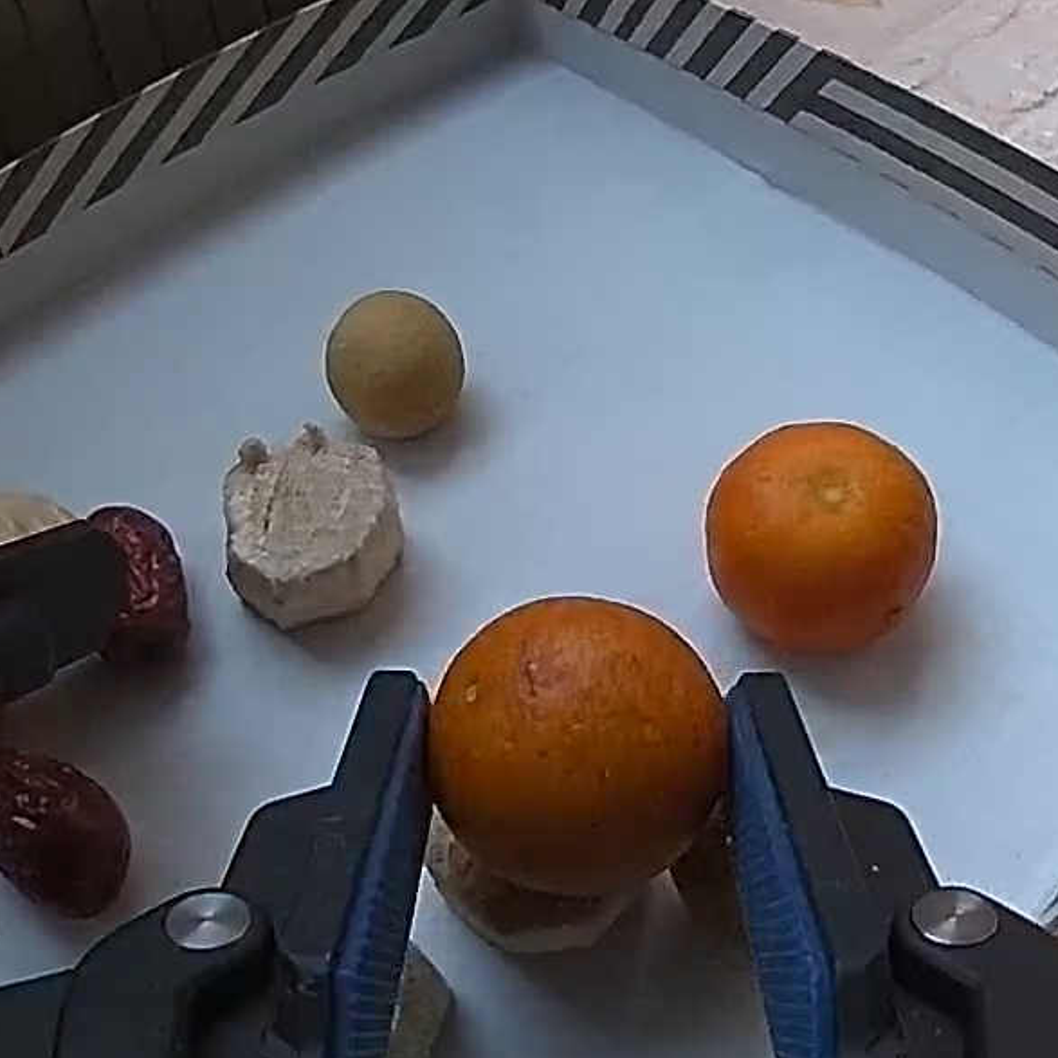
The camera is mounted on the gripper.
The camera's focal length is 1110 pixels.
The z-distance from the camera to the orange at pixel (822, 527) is 0.15 metres.
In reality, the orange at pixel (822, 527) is 0.03 metres wide.
